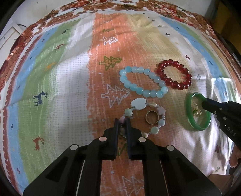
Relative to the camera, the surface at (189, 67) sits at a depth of 15.9 cm.
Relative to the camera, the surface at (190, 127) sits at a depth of 11.5 cm.
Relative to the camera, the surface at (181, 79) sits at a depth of 14.6 cm.
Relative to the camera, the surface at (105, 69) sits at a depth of 14.9 cm.
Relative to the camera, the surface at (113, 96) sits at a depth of 13.2 cm.
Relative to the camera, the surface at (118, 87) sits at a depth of 13.7 cm.
